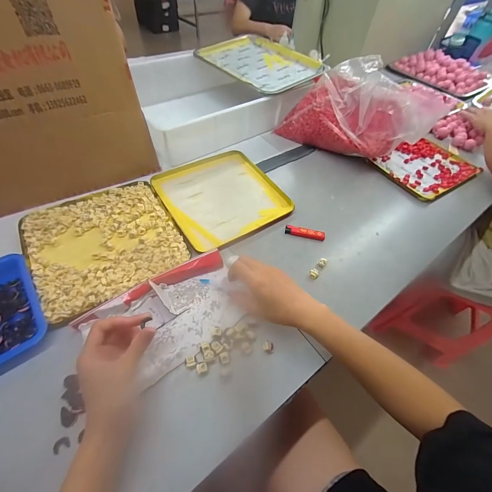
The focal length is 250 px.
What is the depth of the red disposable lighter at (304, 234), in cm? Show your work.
Edge pixels: (284, 229), (325, 237)
Real size ≈ 8.3 cm
Size in pixels = √((325 - 284)² + (237 - 229)²) = 42 px
Distance = focal length · real size / size in pixels = 250 · 8.3 / 42 = 49.4 cm
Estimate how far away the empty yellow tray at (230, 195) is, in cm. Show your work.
Edge pixels: (173, 219), (264, 173)
Real size ≈ 22.6 cm
Size in pixels = √((264 - 173)² + (219 - 173)²) = 102 px
Distance = focal length · real size / size in pixels = 250 · 22.6 / 102 = 55.4 cm
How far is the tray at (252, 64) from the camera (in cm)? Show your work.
Edge pixels: (193, 53), (328, 68)
Real size ≈ 41.0 cm
Size in pixels = √((328 - 193)² + (68 - 53)²) = 136 px
Distance = focal length · real size / size in pixels = 250 · 41.0 / 136 = 75.4 cm
